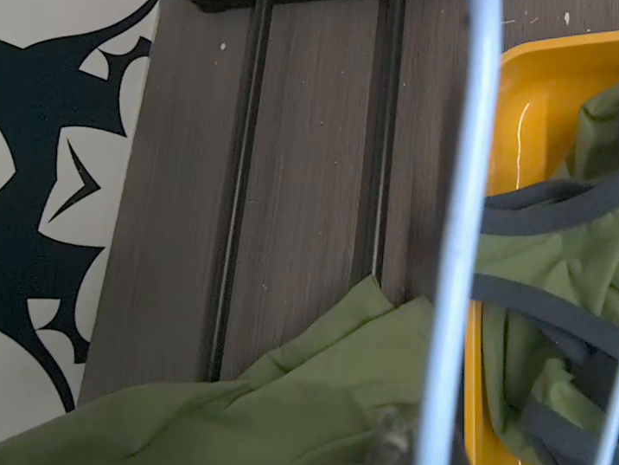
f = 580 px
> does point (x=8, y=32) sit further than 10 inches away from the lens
Yes
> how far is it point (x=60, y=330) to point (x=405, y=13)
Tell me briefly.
Around 19.2 inches.
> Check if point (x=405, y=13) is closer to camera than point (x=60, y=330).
Yes
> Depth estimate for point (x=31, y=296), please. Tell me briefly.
I'd say 26.4 inches.
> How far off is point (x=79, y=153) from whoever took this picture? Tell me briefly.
Approximately 27.2 inches.
